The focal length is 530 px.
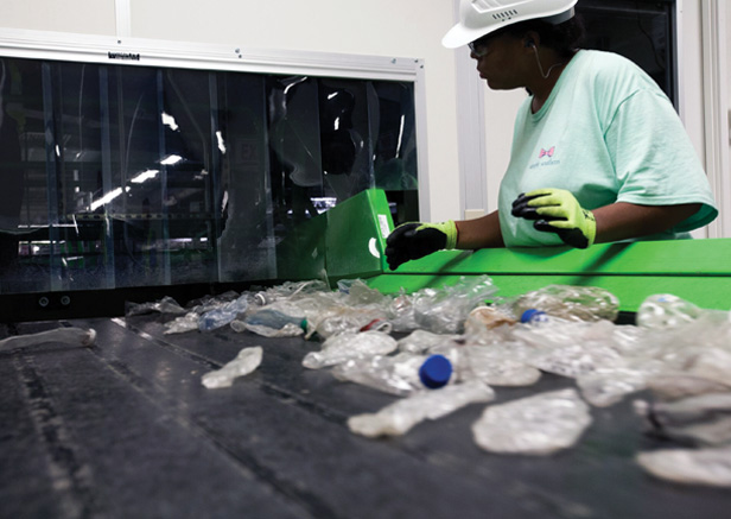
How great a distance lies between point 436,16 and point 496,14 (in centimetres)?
106

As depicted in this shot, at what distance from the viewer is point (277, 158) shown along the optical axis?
7.05 ft

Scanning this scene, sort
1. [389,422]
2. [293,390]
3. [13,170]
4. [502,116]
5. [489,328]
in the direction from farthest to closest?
[502,116] → [13,170] → [489,328] → [293,390] → [389,422]

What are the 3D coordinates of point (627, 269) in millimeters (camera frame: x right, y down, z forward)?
(559, 20, 1135)

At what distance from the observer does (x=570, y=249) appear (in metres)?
1.32

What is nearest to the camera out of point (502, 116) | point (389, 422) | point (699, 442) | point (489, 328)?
point (699, 442)

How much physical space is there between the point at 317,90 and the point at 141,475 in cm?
201

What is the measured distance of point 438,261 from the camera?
174 cm

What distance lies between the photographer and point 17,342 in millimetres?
1212

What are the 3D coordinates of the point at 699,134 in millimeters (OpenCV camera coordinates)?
(1907, -711, 3031)

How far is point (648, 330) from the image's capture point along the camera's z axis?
85 centimetres

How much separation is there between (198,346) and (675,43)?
3185mm

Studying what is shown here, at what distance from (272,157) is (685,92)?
2.42 m

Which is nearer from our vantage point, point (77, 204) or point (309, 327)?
point (309, 327)

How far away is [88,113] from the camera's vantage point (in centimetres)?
196

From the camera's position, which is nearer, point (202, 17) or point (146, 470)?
point (146, 470)

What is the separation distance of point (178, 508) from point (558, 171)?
1326 mm

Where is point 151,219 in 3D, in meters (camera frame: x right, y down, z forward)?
(-0.80, -0.15, 1.99)

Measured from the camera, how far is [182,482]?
442mm

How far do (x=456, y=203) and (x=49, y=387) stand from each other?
2.00m

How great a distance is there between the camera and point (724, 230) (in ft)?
10.0

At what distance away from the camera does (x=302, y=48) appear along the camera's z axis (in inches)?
91.1

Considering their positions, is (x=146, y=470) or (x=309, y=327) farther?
(x=309, y=327)
